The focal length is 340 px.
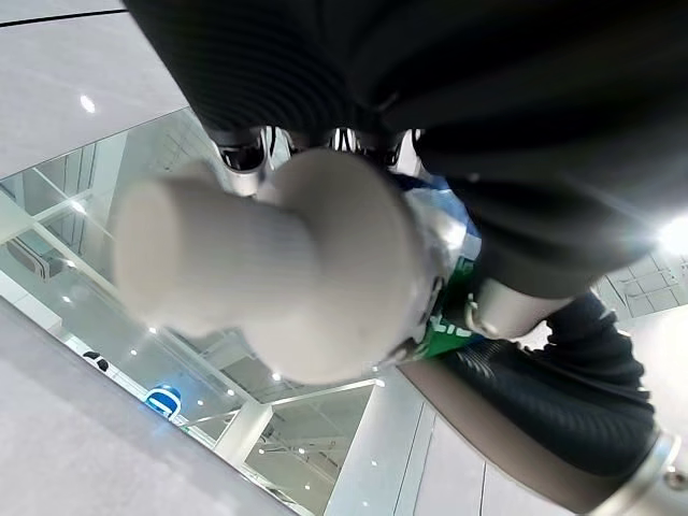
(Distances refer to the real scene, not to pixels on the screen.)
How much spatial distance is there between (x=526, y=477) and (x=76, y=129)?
64.3cm

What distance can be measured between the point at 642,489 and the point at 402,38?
0.563 ft

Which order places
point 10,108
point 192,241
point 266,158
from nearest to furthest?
point 192,241 < point 266,158 < point 10,108

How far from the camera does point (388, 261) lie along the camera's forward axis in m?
0.07

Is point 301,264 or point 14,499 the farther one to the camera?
point 14,499

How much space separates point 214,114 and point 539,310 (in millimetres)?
95

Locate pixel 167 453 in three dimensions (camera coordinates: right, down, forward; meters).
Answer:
(-0.212, 0.199, 0.386)

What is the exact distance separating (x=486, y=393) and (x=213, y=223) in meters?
0.12

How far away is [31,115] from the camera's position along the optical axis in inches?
17.12

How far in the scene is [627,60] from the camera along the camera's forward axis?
3.6 cm

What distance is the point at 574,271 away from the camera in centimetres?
7.2

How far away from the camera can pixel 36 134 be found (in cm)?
43.1

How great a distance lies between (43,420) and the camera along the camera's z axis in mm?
326

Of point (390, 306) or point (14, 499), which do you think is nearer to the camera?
point (390, 306)

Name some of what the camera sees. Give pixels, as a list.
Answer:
- toothpaste tube (457, 242)

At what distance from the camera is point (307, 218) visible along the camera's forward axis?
74mm

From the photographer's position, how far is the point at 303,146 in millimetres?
111

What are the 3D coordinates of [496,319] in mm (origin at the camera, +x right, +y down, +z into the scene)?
(42, 12, 98)
